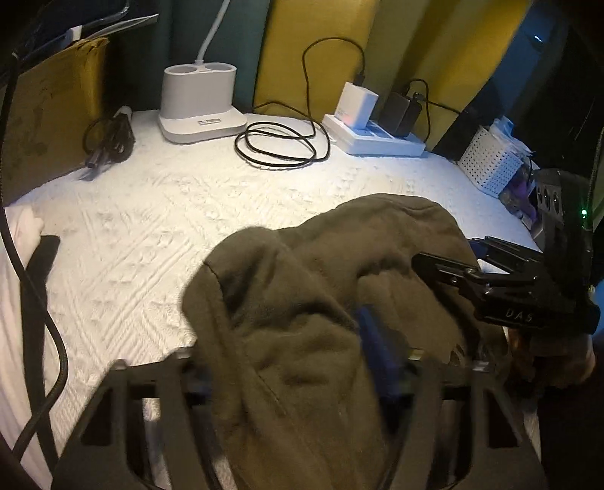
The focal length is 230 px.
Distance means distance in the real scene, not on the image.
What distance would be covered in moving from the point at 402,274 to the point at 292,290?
3.29 inches

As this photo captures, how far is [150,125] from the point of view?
0.21 m

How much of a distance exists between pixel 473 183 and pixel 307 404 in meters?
0.50

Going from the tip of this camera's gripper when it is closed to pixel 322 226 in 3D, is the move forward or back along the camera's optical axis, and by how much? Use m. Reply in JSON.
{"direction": "forward", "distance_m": 0.023}

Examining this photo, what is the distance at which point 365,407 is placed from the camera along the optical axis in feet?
0.29

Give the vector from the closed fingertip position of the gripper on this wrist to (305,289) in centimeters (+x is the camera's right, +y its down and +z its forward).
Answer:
(0.3, -1.4, -1.3)

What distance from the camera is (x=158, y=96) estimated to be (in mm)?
219

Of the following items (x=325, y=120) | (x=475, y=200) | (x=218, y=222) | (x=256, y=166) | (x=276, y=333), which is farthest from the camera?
(x=475, y=200)

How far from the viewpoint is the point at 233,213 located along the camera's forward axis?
0.17m

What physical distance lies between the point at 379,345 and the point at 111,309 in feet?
0.48

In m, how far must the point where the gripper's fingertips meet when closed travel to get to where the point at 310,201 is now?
0.10

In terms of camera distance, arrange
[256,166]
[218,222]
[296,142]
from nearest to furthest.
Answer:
[218,222] → [256,166] → [296,142]

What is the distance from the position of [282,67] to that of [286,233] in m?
0.25

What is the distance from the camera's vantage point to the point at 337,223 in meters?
0.16

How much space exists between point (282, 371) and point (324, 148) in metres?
0.25

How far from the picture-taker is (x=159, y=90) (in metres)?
0.21

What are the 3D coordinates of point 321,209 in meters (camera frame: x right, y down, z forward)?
(0.018, -0.034, 0.195)

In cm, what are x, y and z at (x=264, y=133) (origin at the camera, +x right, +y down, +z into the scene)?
(-4.3, -13.9, 25.0)

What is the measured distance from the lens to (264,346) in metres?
0.10

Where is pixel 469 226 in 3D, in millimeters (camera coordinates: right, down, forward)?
(234, -32, 259)

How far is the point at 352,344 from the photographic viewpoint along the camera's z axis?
4.28 inches

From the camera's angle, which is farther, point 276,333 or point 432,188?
point 432,188

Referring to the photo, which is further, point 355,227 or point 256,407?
point 355,227

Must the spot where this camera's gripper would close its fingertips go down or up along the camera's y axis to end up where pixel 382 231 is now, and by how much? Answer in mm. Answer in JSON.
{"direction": "up", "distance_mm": 48}

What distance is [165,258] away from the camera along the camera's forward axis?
5.11 inches

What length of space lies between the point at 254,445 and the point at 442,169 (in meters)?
0.47

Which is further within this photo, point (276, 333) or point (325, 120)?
point (325, 120)
